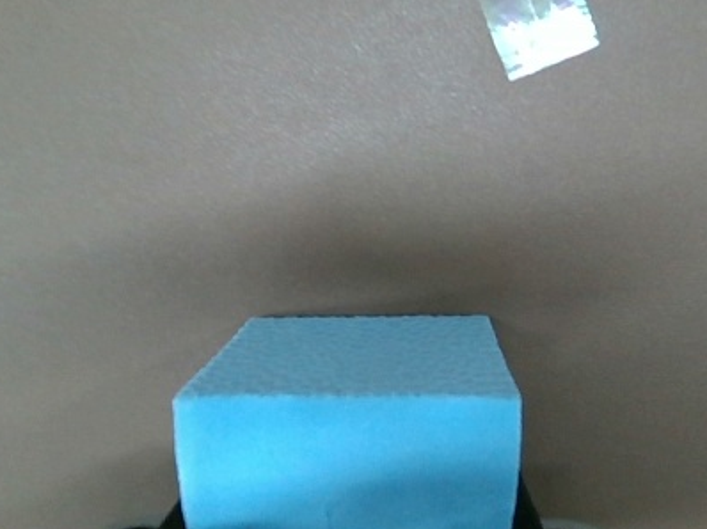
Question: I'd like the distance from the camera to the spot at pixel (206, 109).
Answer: Roughly 161 mm

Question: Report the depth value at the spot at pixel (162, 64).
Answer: Roughly 161 mm

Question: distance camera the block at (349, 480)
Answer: Roughly 120 mm

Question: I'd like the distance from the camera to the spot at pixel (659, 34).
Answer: Roughly 148 mm

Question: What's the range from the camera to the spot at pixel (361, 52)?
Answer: Roughly 156 mm

